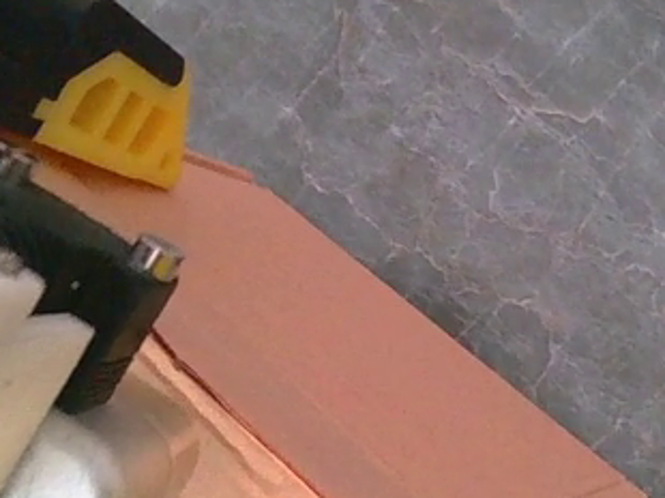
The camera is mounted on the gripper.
Does the spot at pixel x=174, y=24 appear closer to the camera than the spot at pixel x=590, y=116 in this picture? Answer in JSON.

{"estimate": false}

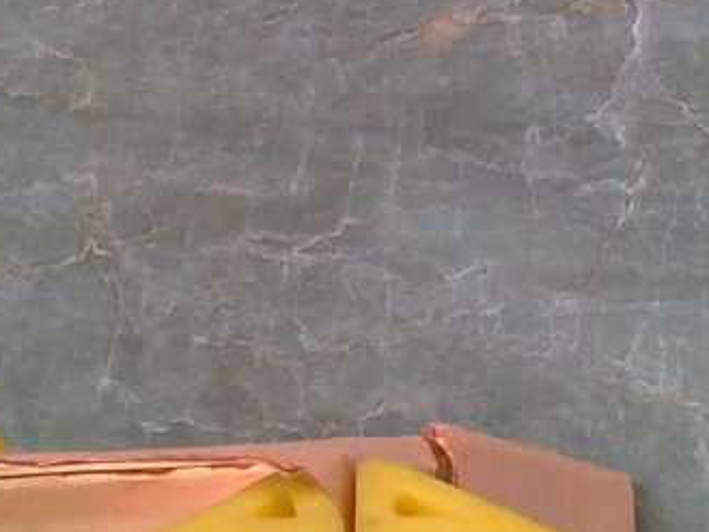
Does the spot at pixel x=638, y=102 appear closer to the camera than the spot at pixel x=307, y=171 in this picture? Answer in JSON.

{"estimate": true}

